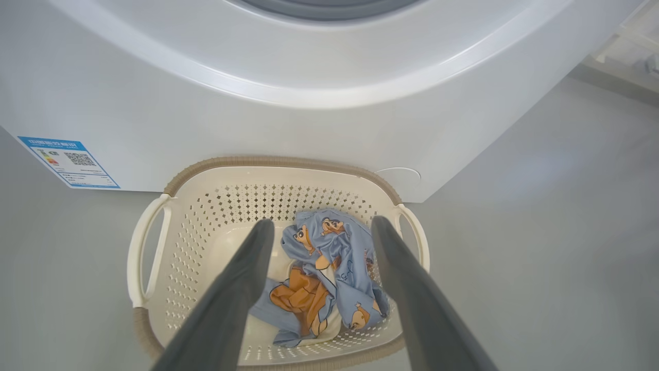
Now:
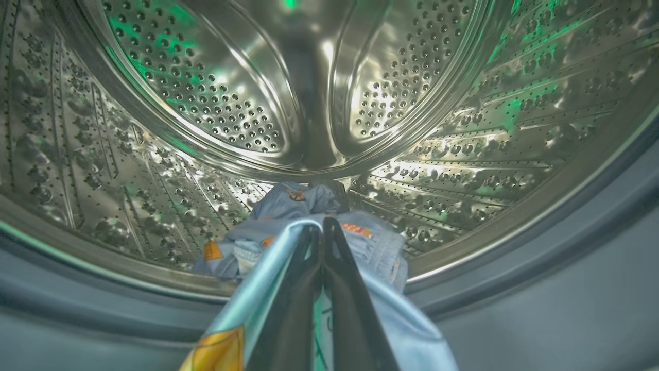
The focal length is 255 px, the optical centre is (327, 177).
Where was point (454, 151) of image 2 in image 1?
out of view
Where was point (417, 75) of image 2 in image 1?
out of view
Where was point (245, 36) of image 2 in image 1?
out of view
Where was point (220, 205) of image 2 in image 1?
out of view
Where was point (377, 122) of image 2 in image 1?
out of view
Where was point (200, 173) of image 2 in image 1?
out of view
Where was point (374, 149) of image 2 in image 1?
out of view
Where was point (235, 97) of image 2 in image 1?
out of view
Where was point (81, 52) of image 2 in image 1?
out of view
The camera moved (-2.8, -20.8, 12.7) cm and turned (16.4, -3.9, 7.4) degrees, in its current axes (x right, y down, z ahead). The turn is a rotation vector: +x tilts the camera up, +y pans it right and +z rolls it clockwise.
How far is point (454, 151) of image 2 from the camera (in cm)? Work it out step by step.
Match in image 1: out of view, so can't triangulate
Estimated depth ≈ 34.7 cm
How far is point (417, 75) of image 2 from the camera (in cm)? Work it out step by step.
Match in image 1: out of view, so can't triangulate
Estimated depth ≈ 37.7 cm
